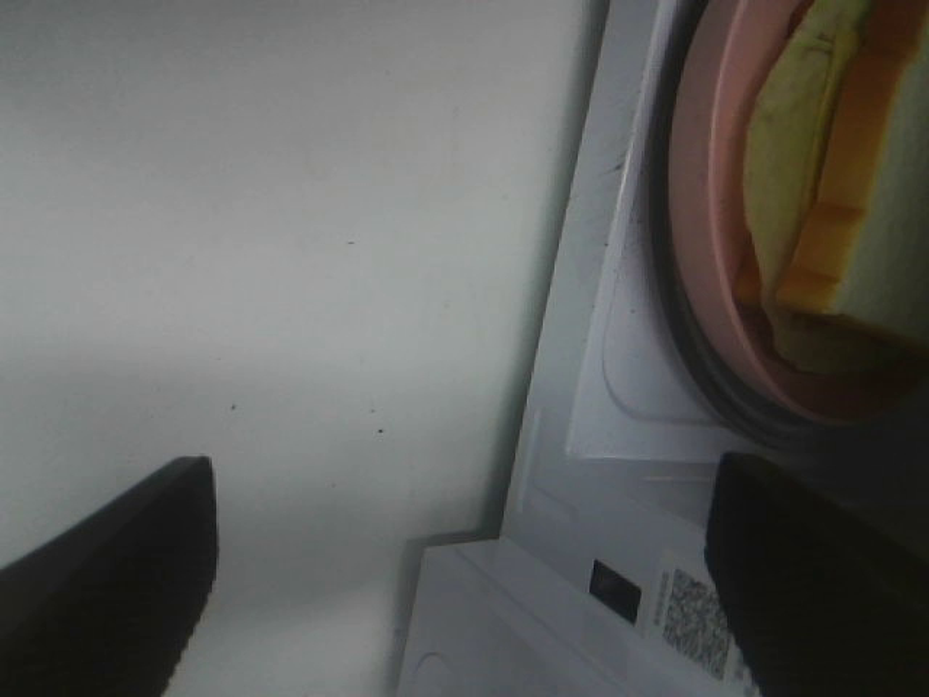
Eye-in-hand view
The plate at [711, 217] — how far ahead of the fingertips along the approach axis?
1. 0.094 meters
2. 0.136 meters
2
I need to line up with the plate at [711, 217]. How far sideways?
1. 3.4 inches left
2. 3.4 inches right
2
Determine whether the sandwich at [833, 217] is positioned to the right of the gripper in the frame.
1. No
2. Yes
2
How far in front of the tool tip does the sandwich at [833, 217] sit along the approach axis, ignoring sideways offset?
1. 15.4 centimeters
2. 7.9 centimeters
1
